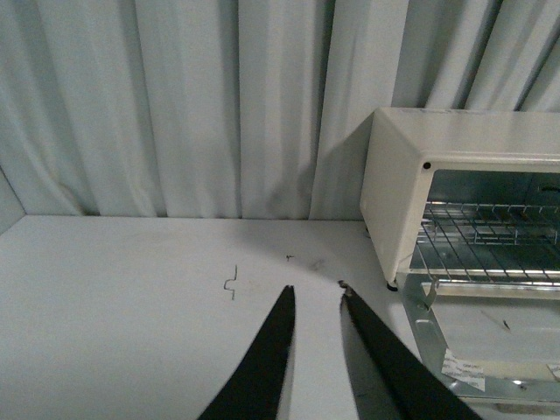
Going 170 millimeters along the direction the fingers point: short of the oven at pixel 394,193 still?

yep

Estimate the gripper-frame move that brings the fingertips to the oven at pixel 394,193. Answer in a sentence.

Shift 128 millimeters to the right, 117 millimeters down and 296 millimeters forward.

